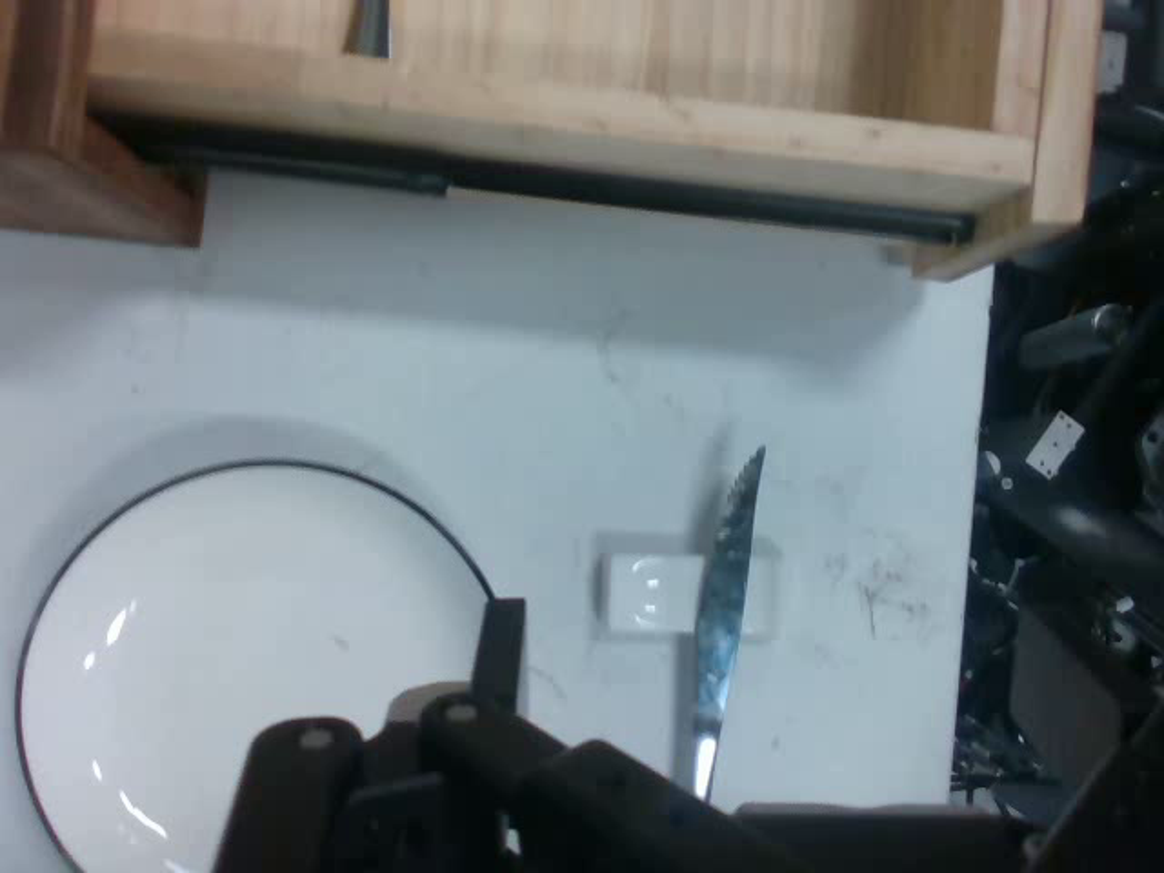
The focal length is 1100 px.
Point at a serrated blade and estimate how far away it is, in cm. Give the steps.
Pixel: (724, 582)
Endpoints: (698, 619), (741, 624)
Size in pixels = √((741 - 698)² + (624 - 619)²) = 43 px
Actual size ≈ 1.6 cm
Distance = focal length × actual size / size in pixels = 1100 × 1.6 / 43 = 40.9 cm
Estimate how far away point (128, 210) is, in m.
0.374
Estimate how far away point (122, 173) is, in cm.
35.5
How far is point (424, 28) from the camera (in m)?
0.432
